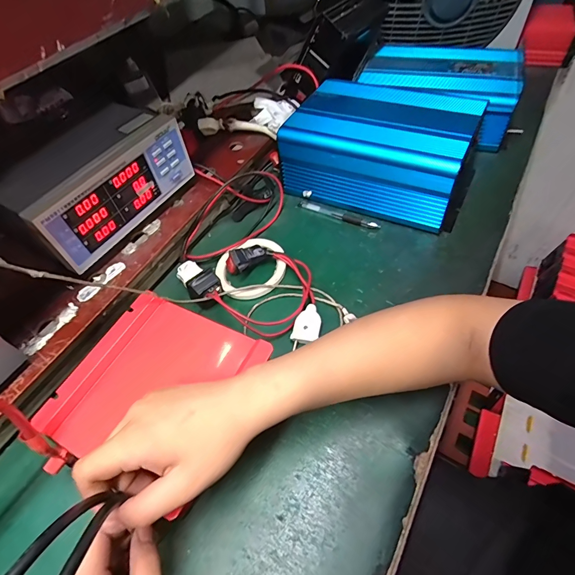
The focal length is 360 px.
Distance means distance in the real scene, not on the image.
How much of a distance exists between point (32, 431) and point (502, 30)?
2.818 feet

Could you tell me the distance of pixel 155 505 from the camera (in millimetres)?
246

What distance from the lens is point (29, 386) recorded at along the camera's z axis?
0.369m

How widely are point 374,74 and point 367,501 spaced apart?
672 mm

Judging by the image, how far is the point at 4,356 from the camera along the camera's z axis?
35.0 cm

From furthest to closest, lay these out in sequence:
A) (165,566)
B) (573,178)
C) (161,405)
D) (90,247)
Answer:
(573,178) > (90,247) > (165,566) > (161,405)

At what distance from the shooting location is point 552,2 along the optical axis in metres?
0.672

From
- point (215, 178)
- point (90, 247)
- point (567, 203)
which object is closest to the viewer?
point (90, 247)

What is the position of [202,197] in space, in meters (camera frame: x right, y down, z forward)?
(-0.123, -0.131, 0.519)

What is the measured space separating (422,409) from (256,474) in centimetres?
18.0

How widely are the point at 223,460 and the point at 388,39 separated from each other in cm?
75.3

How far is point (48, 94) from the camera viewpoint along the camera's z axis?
0.475 meters

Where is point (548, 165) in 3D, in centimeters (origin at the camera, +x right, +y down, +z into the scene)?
(60.8, -28.4, 83.5)

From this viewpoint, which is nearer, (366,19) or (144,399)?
(144,399)

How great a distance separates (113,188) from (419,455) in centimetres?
43.8

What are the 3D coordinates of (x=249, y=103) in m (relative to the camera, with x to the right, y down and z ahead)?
(-0.065, -0.316, 0.617)

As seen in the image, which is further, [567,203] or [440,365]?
[567,203]

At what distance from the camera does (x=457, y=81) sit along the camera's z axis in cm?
60.5

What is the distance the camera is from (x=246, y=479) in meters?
0.349

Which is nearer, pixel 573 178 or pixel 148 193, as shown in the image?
pixel 148 193

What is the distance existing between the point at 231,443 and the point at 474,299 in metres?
0.268

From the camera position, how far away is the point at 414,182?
0.464 meters

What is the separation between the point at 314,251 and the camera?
506mm
